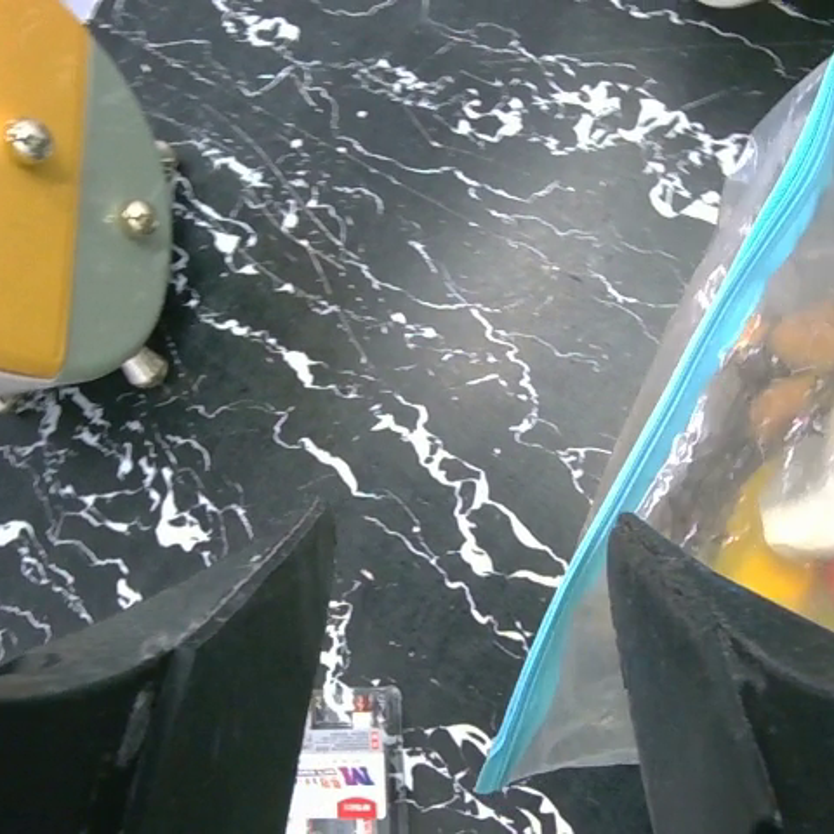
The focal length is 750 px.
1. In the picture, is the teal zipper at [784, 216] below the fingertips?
No.
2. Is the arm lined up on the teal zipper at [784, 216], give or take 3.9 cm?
No.
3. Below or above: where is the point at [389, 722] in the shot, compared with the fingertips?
Below.
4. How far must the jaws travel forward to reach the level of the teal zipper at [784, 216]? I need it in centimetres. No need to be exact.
8
